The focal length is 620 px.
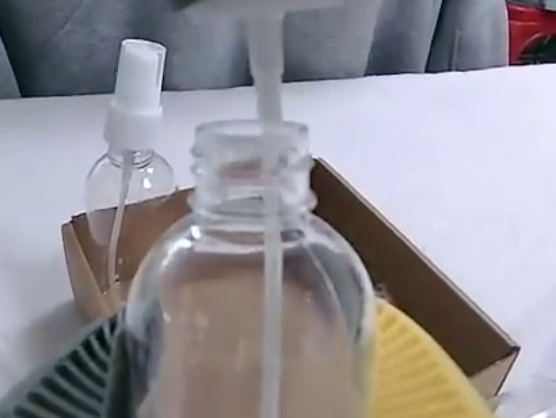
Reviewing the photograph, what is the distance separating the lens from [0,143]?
389 mm

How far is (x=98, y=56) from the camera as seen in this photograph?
494mm

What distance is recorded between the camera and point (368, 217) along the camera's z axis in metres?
0.320

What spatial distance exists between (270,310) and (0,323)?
0.250 m

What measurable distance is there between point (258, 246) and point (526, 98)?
46.1 cm

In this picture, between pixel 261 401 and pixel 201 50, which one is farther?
pixel 201 50

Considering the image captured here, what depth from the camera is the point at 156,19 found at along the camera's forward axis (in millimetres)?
482

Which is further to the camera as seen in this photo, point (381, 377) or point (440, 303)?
point (440, 303)

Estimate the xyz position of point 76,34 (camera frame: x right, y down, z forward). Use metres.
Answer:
(-0.162, -0.141, 0.479)

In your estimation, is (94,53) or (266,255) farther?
(94,53)

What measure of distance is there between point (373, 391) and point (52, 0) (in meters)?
0.450

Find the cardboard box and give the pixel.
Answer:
(415, 292)

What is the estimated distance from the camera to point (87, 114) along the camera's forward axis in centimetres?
42.7

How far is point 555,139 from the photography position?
0.466 m

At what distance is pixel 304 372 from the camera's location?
0.091 meters

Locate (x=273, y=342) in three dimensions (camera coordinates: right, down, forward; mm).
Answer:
(-1, 19, 90)

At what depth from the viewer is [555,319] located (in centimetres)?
34.0

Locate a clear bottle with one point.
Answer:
(200,373)

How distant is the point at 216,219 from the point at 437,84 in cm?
43.5
